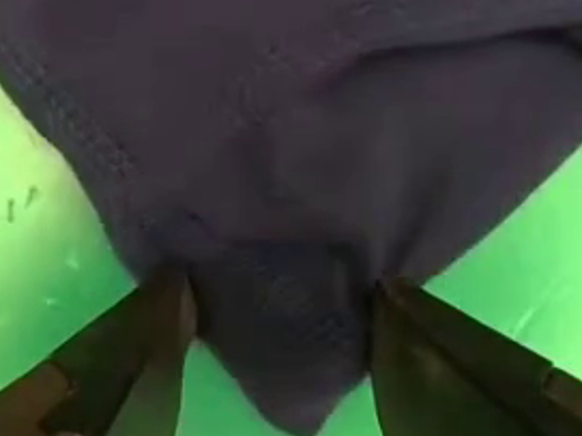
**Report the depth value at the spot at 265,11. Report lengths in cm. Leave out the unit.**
10.5

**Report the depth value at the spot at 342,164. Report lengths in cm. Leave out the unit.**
10.8

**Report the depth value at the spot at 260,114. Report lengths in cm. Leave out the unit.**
10.5

